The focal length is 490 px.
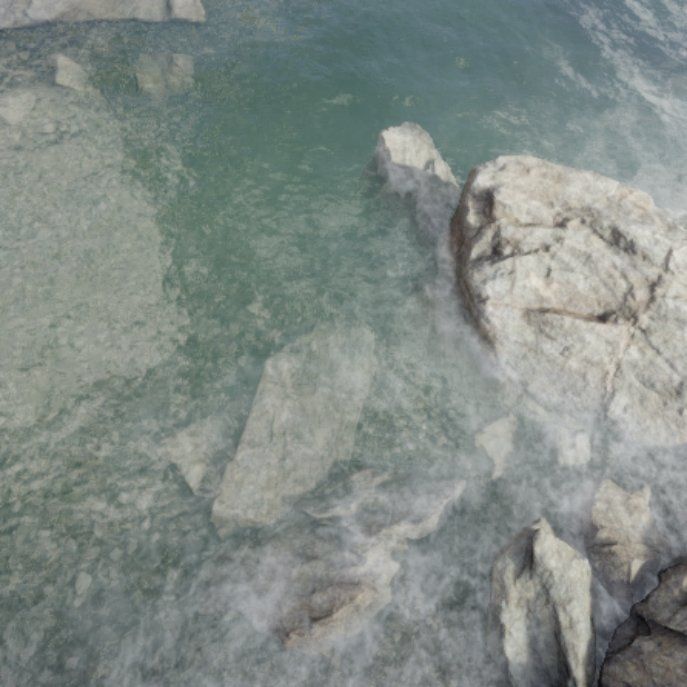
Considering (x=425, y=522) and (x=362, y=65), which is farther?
(x=362, y=65)

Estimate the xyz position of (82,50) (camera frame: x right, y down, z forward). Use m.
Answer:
(-6.71, -7.58, 12.07)

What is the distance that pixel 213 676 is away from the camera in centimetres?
809

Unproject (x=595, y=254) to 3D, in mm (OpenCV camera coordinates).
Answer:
(4579, -1639, 8698)

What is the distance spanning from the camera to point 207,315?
10.7m

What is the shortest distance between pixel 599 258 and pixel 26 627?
11230 mm

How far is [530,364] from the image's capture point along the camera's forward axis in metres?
9.42

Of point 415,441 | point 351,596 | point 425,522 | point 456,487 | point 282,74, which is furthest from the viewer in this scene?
point 282,74

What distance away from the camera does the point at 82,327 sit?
33.6 feet

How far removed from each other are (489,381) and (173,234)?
7.69 m

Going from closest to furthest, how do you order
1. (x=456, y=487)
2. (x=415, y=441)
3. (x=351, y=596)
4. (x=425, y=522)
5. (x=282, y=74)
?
1. (x=351, y=596)
2. (x=425, y=522)
3. (x=456, y=487)
4. (x=415, y=441)
5. (x=282, y=74)

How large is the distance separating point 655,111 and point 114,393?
17.5 meters

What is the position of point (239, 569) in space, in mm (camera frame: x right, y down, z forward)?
(-1673, 3599, 8529)

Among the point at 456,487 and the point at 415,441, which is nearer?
the point at 456,487

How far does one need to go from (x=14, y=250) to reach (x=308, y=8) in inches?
417

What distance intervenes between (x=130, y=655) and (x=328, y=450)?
4293 mm

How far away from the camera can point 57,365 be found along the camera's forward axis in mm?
9930

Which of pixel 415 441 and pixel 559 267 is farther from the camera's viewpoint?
pixel 415 441

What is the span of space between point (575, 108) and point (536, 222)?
27.8ft

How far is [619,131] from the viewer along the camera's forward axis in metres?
14.2

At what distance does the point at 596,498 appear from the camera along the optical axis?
28.6ft

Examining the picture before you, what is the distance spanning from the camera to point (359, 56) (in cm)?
1376

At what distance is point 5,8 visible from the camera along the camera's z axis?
11523 millimetres
